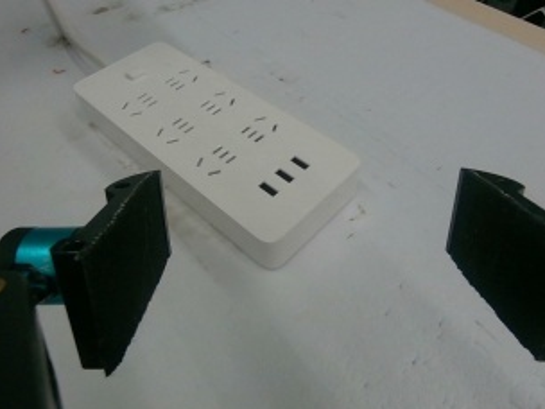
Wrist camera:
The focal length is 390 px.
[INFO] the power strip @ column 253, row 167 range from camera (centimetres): 24.1
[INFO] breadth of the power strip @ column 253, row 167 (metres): 0.089
